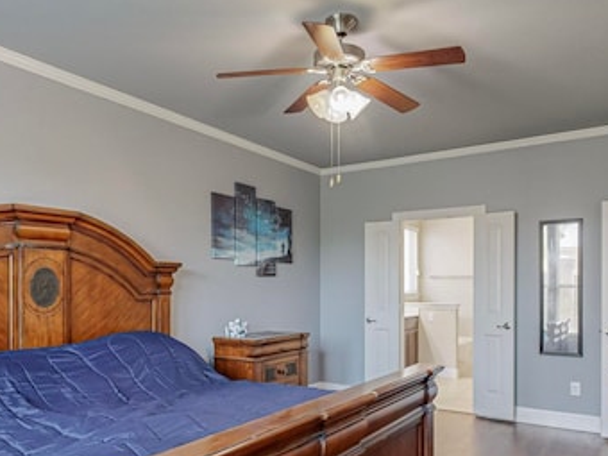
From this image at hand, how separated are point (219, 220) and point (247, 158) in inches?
30.9

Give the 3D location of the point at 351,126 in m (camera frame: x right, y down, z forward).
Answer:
(0.38, -0.85, 4.74)

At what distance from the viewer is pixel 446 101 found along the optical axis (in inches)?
162

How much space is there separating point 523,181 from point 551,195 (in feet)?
0.94

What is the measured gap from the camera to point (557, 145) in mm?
5113

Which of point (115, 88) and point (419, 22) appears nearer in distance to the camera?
point (419, 22)

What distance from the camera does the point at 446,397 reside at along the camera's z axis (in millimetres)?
6113

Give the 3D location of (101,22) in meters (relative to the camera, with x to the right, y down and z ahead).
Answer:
(-1.07, -1.06, 2.84)

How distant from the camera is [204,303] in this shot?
441 centimetres

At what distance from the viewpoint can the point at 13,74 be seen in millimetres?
3169

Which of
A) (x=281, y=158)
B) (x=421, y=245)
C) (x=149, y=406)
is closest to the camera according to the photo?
(x=149, y=406)

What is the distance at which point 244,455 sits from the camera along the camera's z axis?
137cm

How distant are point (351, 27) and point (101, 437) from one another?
2282mm

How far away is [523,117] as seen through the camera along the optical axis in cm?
455

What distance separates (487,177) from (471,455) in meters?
2.64

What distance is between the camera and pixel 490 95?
4027 mm

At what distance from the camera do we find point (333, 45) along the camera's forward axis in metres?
2.54

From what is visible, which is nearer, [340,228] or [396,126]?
[396,126]

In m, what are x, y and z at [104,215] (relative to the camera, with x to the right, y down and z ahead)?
(-1.40, -0.08, 3.65)

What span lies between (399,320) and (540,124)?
90.5 inches

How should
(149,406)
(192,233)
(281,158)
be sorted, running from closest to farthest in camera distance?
(149,406)
(192,233)
(281,158)

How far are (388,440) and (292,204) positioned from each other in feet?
12.2
